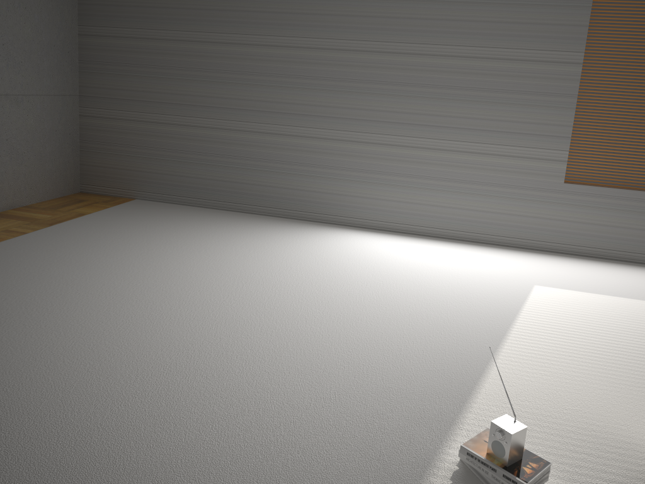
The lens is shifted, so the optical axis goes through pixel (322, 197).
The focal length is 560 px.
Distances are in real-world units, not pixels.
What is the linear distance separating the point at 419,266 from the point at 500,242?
123cm

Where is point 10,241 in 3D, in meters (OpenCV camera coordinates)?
(-2.47, 0.35, 4.41)

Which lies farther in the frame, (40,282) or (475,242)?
(475,242)

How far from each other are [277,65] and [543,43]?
2.49m

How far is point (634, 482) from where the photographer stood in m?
2.09

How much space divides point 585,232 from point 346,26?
2954 millimetres

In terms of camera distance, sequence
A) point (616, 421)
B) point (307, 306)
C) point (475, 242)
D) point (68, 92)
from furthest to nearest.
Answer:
1. point (68, 92)
2. point (475, 242)
3. point (307, 306)
4. point (616, 421)

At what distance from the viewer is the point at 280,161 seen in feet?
18.8

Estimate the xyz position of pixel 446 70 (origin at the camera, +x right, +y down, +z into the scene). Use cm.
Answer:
(116, -118, 518)

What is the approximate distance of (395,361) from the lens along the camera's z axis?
2895mm

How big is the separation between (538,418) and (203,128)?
14.4 feet

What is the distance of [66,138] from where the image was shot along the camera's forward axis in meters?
6.03

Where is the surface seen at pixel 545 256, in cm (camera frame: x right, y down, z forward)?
(205, 54, 511)

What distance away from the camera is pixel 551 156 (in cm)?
510

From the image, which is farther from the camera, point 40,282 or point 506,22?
point 506,22

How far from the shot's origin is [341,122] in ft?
18.1

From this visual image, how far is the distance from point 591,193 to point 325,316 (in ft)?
10.0

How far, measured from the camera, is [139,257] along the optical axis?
4242 mm

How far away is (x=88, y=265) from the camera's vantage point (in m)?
3.98

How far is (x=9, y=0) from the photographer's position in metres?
5.07

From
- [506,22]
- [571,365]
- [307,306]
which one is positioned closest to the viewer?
[571,365]

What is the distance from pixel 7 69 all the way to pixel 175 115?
159 cm

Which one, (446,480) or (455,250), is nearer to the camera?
(446,480)
